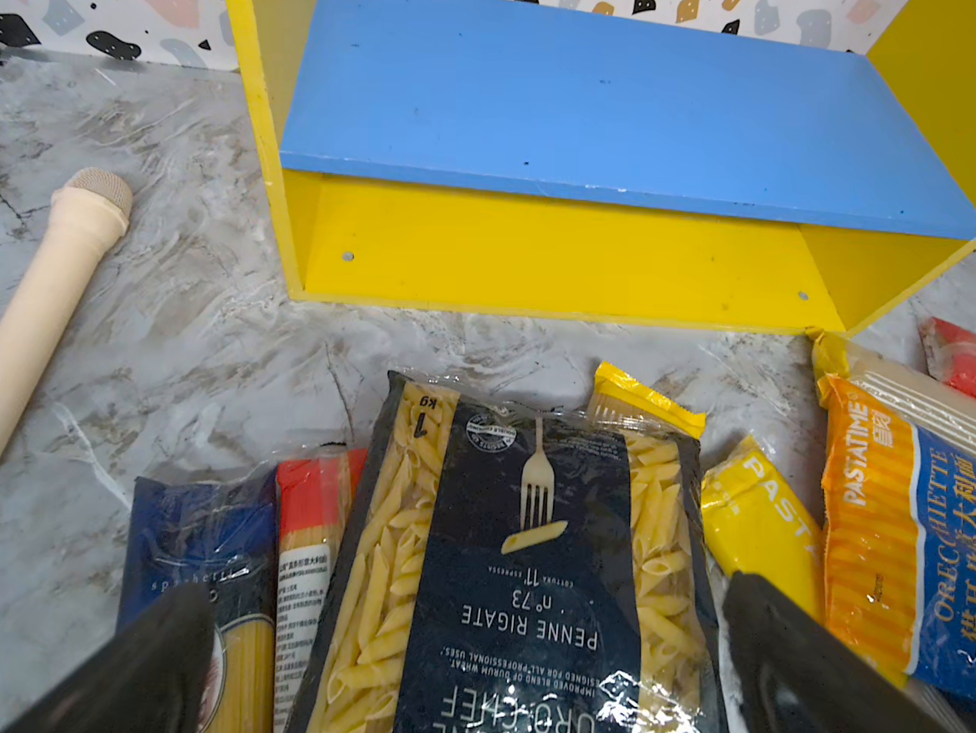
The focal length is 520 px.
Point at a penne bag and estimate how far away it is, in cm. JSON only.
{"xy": [518, 628], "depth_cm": 25.1}
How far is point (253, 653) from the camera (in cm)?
27.8
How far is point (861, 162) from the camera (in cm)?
38.6
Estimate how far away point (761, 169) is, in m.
0.36
